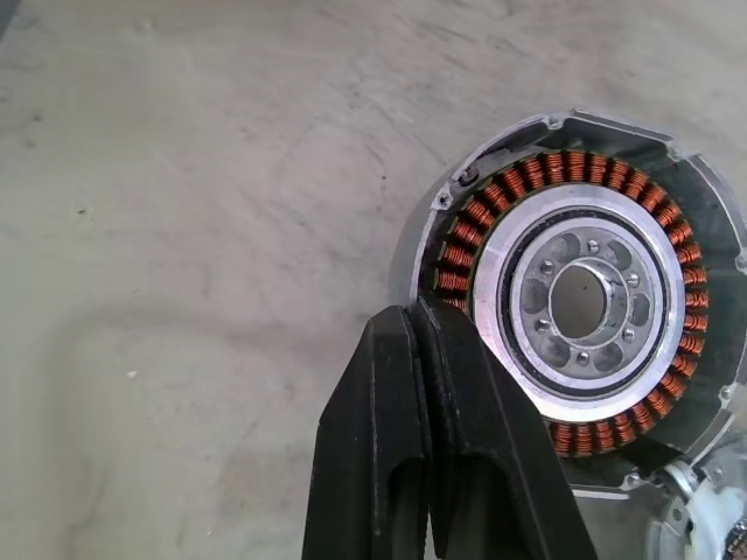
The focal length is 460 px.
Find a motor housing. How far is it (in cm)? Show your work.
Position in the image: (584, 300)
Opposite edges: (472, 151), (731, 420)
Span in pixels = sqrt((731 - 472)^2 + (420 - 151)^2) = 373 px
True span ≈ 9.6 cm
Depth = focal length * true span / span in pixels = 460 * 9.6 / 373 = 11.8 cm
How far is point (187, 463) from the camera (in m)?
0.115
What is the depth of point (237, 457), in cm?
11.8
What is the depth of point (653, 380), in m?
0.116
